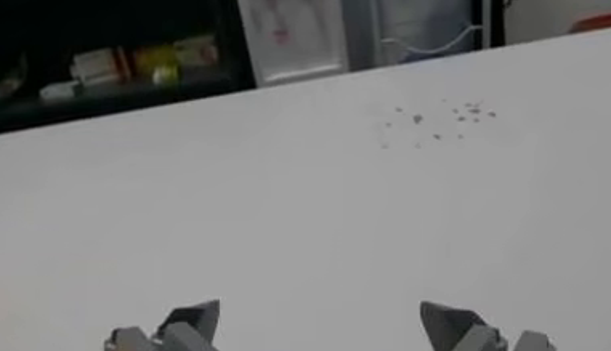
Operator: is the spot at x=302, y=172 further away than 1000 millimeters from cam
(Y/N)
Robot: N
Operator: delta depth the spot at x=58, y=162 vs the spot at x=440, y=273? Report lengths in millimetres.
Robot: 244 millimeters
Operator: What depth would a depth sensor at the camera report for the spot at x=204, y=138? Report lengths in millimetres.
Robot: 572 millimeters
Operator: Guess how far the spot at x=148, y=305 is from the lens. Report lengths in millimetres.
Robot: 360 millimeters
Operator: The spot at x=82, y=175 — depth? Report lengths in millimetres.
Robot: 546 millimeters
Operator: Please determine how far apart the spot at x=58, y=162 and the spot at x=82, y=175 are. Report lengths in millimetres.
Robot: 60 millimeters
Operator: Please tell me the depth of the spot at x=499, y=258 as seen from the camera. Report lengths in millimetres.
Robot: 342 millimeters
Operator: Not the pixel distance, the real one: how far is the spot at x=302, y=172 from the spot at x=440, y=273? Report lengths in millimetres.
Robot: 176 millimeters
